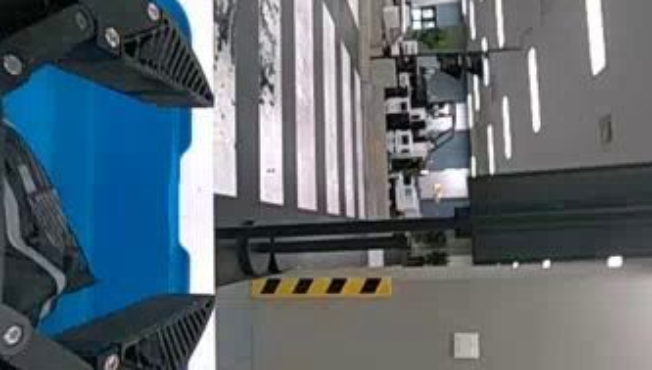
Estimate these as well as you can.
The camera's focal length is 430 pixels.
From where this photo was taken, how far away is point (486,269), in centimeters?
233.7 cm
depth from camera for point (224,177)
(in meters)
2.203 m
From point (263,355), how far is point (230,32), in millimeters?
1769 mm
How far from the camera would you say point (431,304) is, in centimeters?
215.1 cm
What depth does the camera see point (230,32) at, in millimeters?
2348 mm
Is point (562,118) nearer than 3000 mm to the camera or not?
no
